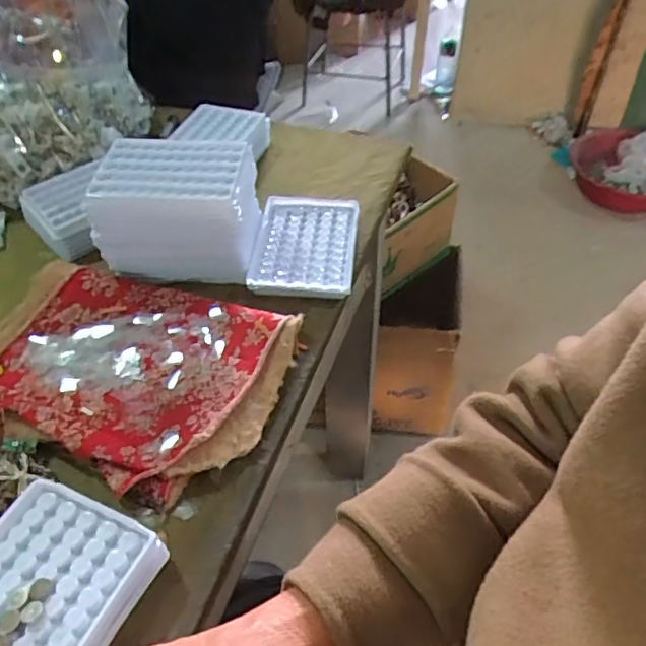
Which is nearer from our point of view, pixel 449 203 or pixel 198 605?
pixel 198 605

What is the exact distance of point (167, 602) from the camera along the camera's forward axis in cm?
34.2

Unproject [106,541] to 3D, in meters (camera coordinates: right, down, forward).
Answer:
(-0.128, 0.130, 0.336)

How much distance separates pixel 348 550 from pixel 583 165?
169.5cm

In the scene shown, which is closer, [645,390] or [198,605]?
[645,390]

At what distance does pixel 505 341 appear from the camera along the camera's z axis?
1460 mm

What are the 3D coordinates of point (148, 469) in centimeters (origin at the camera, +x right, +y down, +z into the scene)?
(-11.8, 9.9, 38.3)

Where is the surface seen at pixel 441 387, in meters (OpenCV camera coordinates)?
(0.229, 0.125, 1.098)

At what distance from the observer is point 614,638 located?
208mm

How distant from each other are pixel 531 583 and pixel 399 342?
771mm

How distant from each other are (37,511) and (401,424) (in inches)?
35.14

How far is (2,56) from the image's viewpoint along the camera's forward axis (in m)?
0.54

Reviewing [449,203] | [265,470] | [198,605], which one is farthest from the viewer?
[449,203]

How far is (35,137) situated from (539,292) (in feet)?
4.24

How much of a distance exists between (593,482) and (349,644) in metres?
0.13

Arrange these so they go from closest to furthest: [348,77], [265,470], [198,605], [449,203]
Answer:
1. [198,605]
2. [265,470]
3. [449,203]
4. [348,77]

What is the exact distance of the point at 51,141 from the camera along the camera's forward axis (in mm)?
580

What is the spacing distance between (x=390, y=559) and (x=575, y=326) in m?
1.39

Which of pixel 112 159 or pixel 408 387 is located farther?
pixel 408 387

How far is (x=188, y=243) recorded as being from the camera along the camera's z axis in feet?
1.58

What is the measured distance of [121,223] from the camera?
1.548 feet

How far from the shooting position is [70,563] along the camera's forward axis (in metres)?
0.33

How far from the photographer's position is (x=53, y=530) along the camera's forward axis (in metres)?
0.34
